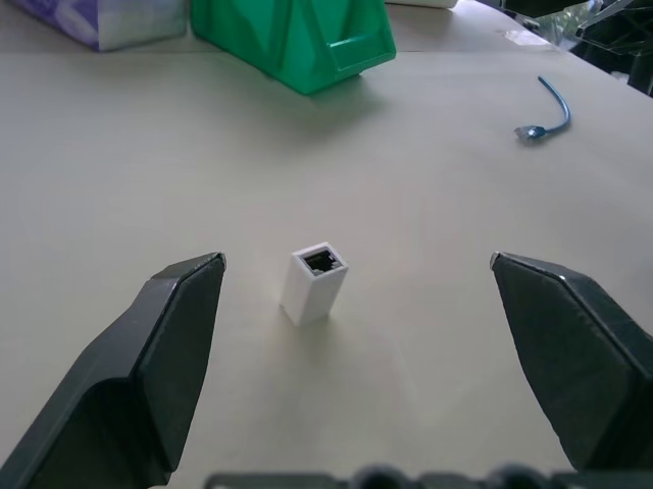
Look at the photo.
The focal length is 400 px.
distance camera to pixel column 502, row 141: 0.393 meters
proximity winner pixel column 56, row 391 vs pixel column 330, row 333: pixel column 56, row 391
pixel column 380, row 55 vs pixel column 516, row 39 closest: pixel column 380, row 55
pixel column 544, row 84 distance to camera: 0.542 meters
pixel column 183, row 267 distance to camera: 0.086 meters
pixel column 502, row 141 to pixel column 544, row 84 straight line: 0.227 meters
